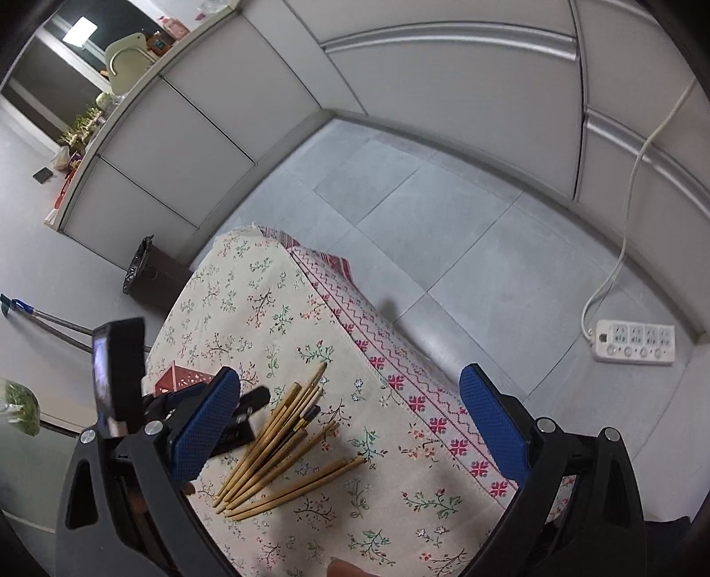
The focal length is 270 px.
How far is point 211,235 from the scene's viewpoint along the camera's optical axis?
3.903 ft

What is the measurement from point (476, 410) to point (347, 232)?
2.271 feet

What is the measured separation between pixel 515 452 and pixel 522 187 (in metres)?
0.67

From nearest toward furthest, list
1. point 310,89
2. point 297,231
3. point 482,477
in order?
point 482,477 → point 297,231 → point 310,89

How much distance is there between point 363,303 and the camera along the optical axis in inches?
13.36

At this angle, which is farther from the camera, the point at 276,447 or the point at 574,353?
the point at 574,353

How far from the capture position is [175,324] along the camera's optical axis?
0.49 m

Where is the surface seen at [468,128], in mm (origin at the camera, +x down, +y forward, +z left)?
(-366, 487, -262)

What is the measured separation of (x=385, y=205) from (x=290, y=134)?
0.71m

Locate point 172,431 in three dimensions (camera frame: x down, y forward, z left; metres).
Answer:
(0.043, 0.064, 0.055)

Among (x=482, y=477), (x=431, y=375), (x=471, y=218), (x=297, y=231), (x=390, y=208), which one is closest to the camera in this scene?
(x=482, y=477)

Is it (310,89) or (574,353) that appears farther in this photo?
(310,89)

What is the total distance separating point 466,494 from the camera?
0.17 metres

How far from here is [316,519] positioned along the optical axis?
0.22 meters

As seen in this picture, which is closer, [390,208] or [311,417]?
[311,417]

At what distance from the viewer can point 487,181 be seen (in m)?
0.59

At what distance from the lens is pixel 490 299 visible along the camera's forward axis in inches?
19.13

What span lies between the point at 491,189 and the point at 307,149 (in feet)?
2.77

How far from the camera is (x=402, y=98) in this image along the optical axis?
1.886 feet

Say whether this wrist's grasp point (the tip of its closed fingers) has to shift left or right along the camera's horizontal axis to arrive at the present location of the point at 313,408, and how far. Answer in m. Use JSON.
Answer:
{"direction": "left", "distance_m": 0.043}

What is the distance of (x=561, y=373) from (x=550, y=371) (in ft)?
0.08

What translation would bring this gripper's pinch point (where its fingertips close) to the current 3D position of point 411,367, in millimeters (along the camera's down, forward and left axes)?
(36, 129, -59)

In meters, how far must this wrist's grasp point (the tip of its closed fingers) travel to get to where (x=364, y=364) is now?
0.14

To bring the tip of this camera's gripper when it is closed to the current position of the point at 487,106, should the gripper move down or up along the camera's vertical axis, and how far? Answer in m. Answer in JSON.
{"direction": "up", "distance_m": 0.389}

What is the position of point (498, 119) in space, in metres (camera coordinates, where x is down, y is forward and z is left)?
(-0.329, 0.382, -0.280)

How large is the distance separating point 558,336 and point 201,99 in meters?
1.34

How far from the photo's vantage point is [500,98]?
333 millimetres
